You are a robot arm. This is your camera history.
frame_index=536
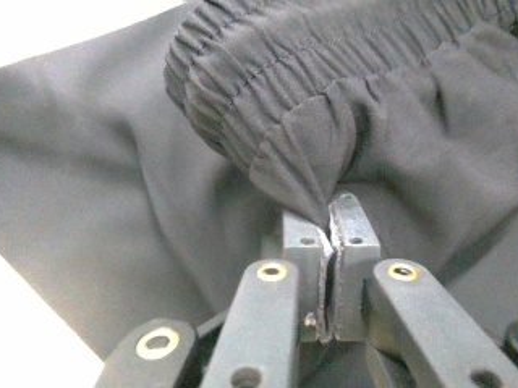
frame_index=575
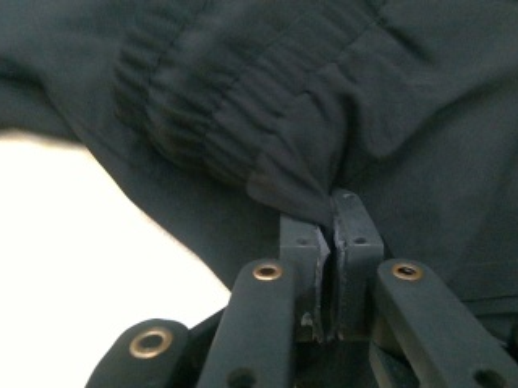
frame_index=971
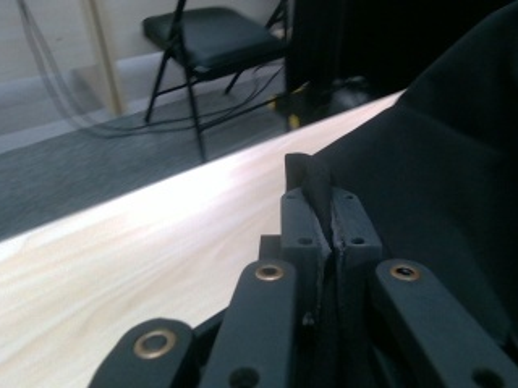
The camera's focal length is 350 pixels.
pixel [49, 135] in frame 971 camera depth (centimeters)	135.3
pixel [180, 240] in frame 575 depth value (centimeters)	12.4
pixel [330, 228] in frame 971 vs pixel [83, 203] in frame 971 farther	pixel [83, 203] in frame 971
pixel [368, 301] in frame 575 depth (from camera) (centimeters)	7.6
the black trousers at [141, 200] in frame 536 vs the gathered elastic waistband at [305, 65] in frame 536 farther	black trousers
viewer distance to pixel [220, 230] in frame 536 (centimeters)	16.7
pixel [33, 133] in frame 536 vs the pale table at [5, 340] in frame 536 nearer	pale table at [5, 340] in frame 536
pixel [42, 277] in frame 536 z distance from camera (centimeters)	14.6
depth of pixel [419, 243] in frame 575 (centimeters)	11.3
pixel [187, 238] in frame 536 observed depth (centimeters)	16.7
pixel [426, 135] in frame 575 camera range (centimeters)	11.6
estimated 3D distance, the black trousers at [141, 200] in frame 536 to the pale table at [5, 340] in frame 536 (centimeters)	7.5
